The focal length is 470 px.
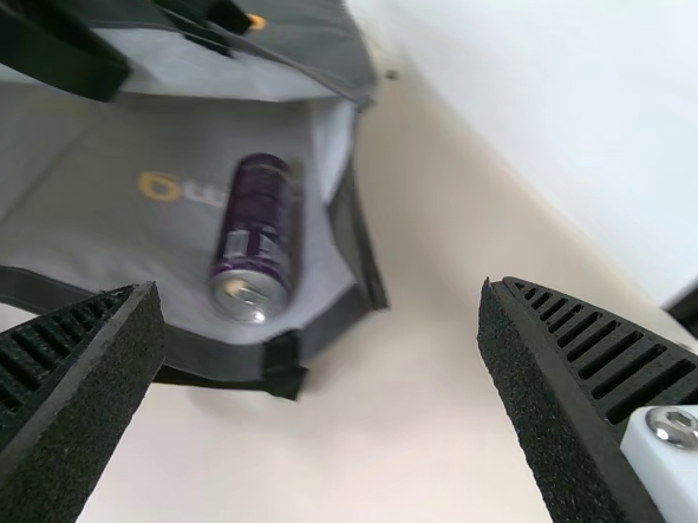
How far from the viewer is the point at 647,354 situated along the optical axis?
7.9cm

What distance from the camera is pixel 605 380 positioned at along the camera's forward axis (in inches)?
2.96

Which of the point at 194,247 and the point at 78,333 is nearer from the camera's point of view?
the point at 78,333

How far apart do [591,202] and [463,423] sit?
0.236 meters

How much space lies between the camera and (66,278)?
296 mm

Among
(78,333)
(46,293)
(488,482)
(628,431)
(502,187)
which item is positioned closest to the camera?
(628,431)

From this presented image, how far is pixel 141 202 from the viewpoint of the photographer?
39.5 centimetres

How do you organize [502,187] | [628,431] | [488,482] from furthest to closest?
[502,187] > [488,482] > [628,431]

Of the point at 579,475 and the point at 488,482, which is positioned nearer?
the point at 579,475

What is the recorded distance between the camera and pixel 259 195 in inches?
14.91

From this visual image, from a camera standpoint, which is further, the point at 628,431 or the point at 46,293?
the point at 46,293

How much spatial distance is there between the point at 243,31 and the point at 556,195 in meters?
0.353

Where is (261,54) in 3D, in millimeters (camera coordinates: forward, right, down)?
(226, -43, -101)

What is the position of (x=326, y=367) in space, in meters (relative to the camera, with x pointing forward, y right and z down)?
(0.392, -0.019, 0.090)

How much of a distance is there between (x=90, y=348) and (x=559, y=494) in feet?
0.282

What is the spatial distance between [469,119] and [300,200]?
9.08 inches

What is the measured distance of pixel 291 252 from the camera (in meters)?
0.365

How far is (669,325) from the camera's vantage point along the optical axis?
404mm

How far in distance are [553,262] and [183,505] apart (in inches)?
14.88

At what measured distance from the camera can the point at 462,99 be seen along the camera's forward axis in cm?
52.1

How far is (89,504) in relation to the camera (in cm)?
34.2

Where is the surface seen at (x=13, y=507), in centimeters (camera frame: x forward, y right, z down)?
(6.0, -4.3, 3.2)

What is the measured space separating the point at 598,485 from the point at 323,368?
342 mm
